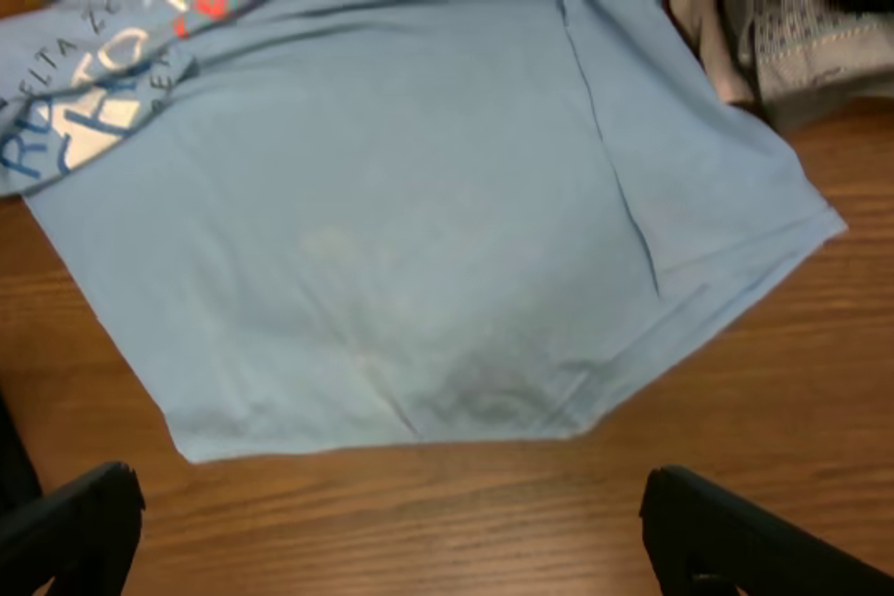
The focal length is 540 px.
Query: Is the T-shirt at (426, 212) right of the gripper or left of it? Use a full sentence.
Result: With respect to the fingers, the T-shirt at (426, 212) is located on the right.
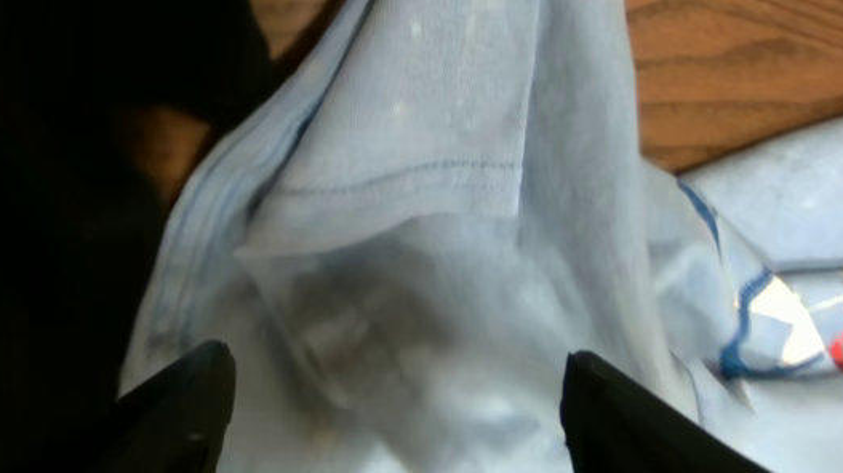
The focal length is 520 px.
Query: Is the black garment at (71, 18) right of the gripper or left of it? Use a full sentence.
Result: With respect to the fingers, the black garment at (71, 18) is located on the left.
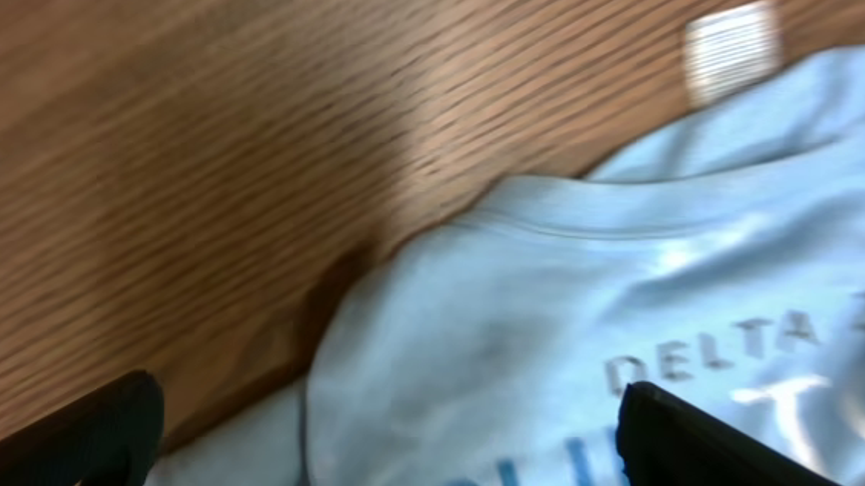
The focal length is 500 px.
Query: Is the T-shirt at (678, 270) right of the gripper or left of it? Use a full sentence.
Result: With respect to the fingers, the T-shirt at (678, 270) is located on the right.
